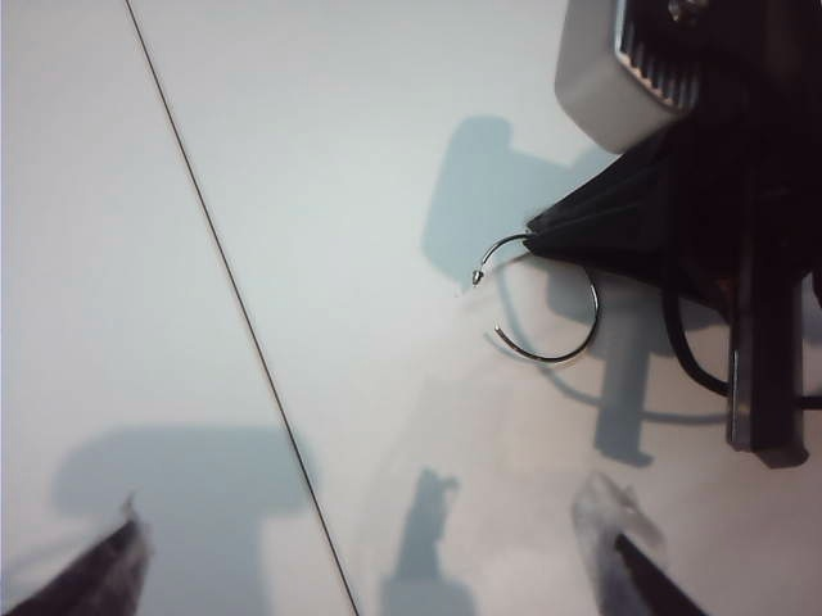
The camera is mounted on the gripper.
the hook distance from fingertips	16.2 centimeters
